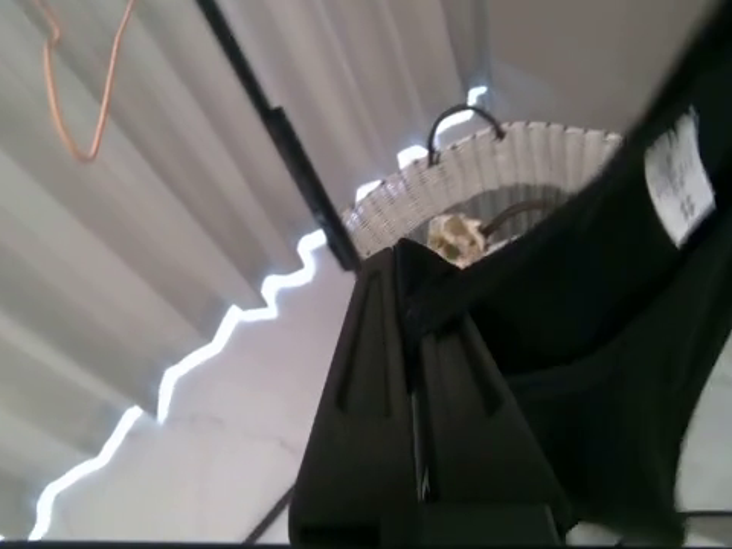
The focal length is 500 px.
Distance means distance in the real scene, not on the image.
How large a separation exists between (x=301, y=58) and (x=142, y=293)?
727 mm

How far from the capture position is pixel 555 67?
57.31 inches

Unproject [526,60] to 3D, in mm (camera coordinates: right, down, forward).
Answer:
(488, -651, 1509)

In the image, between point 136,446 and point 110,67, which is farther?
point 136,446

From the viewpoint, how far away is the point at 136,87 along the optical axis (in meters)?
1.045

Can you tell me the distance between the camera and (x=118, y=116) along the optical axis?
3.417 feet

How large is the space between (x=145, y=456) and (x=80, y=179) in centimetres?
71.3

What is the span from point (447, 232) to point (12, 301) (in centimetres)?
94.6

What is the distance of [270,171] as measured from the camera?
136.5cm

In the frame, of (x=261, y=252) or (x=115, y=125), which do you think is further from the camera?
(x=261, y=252)

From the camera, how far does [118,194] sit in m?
1.108

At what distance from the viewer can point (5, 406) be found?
1110 millimetres

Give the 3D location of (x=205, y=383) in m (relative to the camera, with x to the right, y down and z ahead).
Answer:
(-0.444, 0.301, 1.359)

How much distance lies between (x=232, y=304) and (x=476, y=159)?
2.731 ft

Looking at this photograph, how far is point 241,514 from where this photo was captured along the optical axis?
1.087 metres

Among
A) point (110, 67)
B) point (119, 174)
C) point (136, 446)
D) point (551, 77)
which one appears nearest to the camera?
point (110, 67)

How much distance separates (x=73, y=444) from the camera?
4.176 ft

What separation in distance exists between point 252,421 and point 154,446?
0.281m

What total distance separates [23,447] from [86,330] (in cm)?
33.5

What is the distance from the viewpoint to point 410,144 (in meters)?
1.682

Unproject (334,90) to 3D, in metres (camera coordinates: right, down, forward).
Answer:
(-0.087, -0.516, 1.387)

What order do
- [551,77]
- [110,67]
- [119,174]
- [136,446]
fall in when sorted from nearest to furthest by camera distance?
1. [110,67]
2. [119,174]
3. [136,446]
4. [551,77]

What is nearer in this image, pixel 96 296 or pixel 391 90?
pixel 96 296
